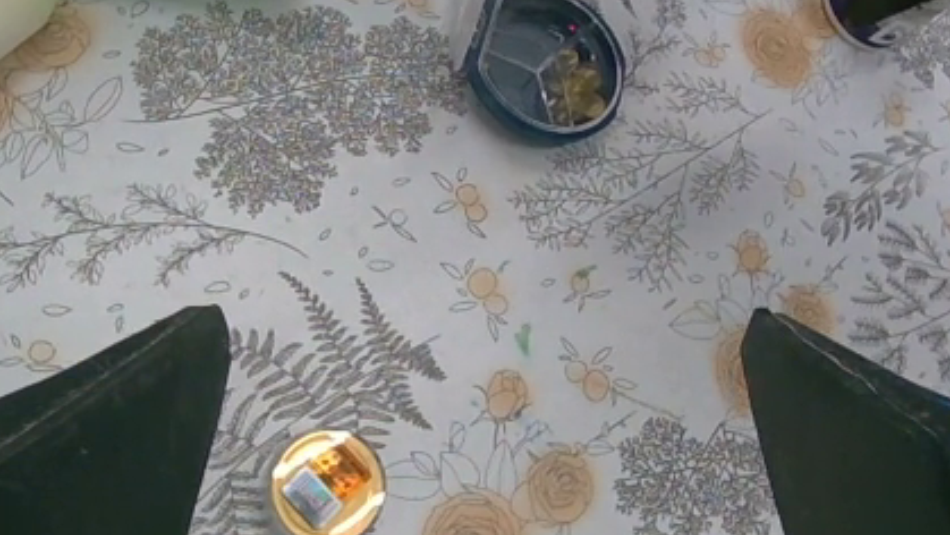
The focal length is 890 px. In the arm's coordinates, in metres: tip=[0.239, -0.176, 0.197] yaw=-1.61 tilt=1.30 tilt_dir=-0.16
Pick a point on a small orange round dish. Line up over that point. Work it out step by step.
Small orange round dish: pixel (327, 481)
Spot straight below the gripper: (296, 460)
Offset right in the picture ≈ 0.010 m
Offset up in the picture ≈ -0.007 m
Picture right, in the arm's axes = (cos(yaw), sin(yaw)) = (cos(-1.61), sin(-1.61)) = (-0.039, -0.999)
Picture up, in the arm's axes = (-sin(yaw), cos(yaw)) = (0.999, -0.039)
Move = offset right · picture right + offset up · picture up = 0.010 · (-0.039, -0.999) + (-0.007) · (0.999, -0.039) = (-0.007, -0.010) m
Target = tip + move = (0.239, -0.176) + (-0.007, -0.010) = (0.232, -0.186) m
Length of the move = √((-0.007)² + (-0.010)²) = 0.012 m
Lined up before the move (within 0.02 m)? 0.012 < 0.02, so yes
